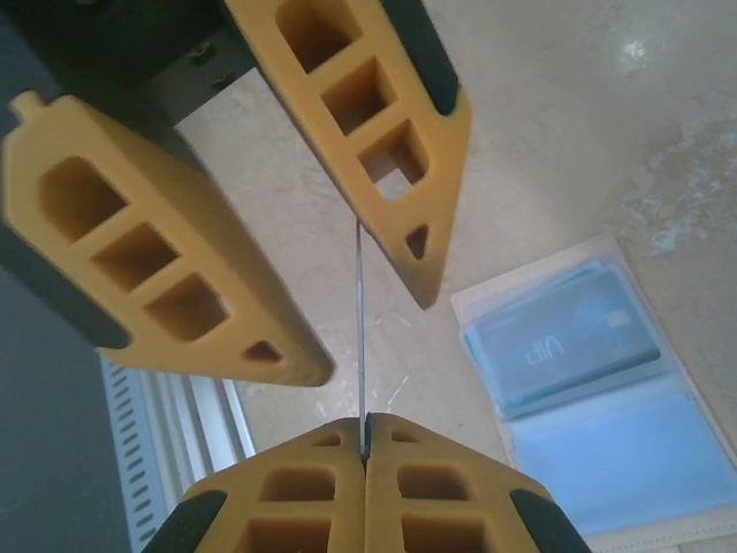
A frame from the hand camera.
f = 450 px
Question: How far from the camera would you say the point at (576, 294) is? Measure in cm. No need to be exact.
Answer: 27 centimetres.

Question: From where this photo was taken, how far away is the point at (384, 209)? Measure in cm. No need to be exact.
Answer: 8 centimetres.

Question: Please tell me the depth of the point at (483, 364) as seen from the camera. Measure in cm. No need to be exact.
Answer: 28 centimetres.

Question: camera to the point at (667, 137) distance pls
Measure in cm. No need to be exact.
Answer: 28 centimetres.

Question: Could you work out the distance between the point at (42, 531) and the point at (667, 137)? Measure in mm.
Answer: 570 millimetres.

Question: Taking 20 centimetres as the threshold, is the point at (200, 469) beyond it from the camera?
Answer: Yes.

